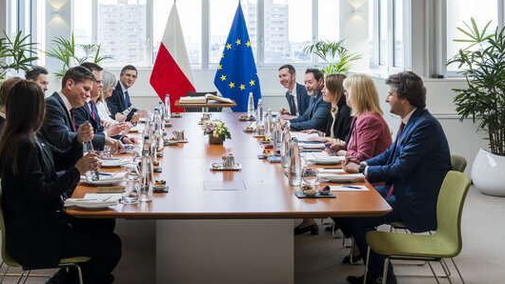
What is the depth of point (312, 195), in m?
4.145
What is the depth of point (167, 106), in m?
8.699
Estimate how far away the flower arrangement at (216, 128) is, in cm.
639.1
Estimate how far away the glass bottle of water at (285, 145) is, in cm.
516.4
